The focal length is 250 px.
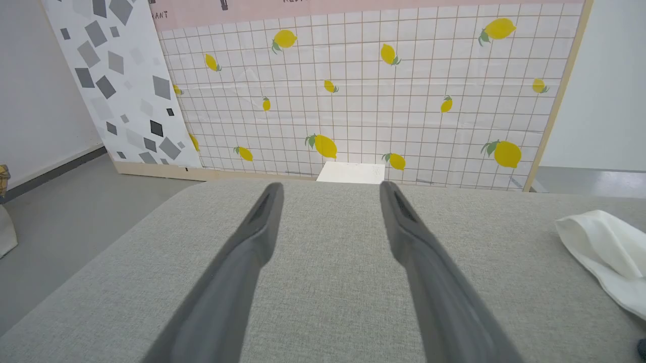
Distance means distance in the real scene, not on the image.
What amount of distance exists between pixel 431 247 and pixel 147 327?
256 millimetres

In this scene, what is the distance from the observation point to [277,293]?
0.738ft

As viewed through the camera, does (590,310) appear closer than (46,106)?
Yes

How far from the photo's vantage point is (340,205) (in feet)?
1.11

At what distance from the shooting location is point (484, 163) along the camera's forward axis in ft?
2.69

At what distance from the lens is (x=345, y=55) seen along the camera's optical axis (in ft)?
2.50

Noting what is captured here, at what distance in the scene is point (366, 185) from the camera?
0.40 metres

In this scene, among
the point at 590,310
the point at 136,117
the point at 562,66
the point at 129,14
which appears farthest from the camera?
the point at 136,117

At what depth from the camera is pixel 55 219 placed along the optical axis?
1004 mm

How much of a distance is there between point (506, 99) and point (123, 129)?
5.032 ft

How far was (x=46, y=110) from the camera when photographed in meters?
1.28

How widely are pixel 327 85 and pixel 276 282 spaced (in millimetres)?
707

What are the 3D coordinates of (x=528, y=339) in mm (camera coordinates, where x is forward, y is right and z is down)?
(169, 149, 121)

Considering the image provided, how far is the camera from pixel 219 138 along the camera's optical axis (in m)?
1.03

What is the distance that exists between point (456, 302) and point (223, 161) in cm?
112.6

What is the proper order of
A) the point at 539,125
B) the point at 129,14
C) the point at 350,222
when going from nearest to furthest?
the point at 350,222, the point at 539,125, the point at 129,14

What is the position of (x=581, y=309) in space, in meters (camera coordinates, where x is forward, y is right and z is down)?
(0.182, 0.206, 0.110)

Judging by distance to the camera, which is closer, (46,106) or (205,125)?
(205,125)

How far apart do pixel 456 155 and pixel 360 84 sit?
40.1 cm

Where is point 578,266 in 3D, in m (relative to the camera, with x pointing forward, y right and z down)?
(0.218, 0.240, 0.089)

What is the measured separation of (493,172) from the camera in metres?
0.83

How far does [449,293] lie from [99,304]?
1.072ft

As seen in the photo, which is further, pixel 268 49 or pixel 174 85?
pixel 174 85
